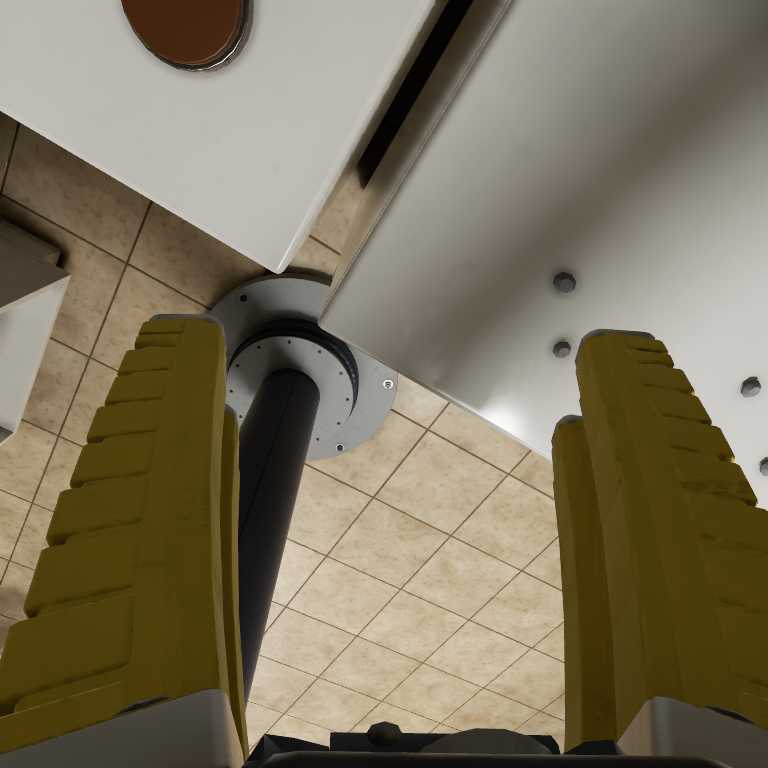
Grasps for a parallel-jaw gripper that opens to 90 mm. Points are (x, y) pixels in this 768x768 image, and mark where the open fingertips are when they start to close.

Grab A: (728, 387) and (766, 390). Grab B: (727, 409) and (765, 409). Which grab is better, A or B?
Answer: A

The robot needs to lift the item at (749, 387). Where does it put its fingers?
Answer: [[729, 386], [767, 389]]

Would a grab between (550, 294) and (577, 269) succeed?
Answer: Yes

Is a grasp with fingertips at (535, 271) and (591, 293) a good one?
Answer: No

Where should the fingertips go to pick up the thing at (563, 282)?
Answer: [[543, 296], [583, 265]]

